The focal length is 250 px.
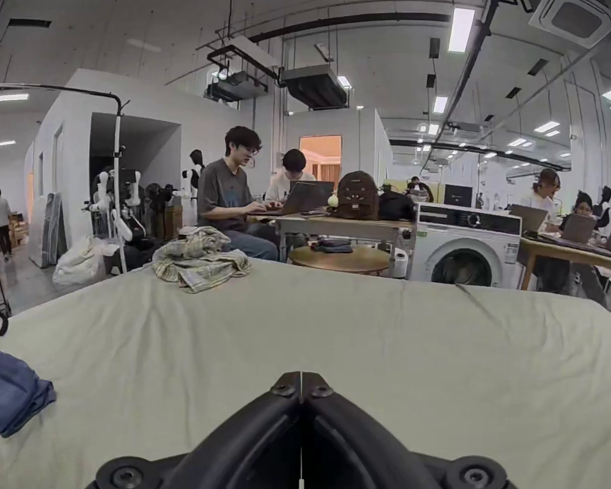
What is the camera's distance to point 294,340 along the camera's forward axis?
0.479 m

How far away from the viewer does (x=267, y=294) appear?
71.3 cm

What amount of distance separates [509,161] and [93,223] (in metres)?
9.972

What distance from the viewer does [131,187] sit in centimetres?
250.9

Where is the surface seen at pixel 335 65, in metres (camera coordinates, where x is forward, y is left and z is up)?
(5.736, -0.817, 4.861)

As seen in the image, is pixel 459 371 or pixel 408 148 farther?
pixel 408 148

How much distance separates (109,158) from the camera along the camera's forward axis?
4.667 meters

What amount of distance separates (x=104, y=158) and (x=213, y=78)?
3251mm

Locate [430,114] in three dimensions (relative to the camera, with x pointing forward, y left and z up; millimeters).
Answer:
(6424, -3757, 3990)

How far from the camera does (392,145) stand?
7073 millimetres

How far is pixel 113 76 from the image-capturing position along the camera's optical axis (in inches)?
108.81

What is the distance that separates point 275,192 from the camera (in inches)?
92.02

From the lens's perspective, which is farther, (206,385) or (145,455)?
(206,385)

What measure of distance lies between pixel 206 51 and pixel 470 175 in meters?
7.893

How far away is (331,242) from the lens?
203.2cm

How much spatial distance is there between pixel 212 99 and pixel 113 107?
105.56 inches

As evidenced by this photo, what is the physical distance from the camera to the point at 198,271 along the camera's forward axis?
0.757 metres

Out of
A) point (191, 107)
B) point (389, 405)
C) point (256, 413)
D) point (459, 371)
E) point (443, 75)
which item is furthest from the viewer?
point (443, 75)

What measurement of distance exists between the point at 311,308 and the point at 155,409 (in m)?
0.441

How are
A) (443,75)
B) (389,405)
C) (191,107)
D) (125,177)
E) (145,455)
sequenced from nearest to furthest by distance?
(145,455) → (389,405) → (125,177) → (191,107) → (443,75)

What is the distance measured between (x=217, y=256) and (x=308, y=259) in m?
0.905

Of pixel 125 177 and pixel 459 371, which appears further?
pixel 125 177

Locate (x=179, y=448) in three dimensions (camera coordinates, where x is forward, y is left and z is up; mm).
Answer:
(209, 153, -243)
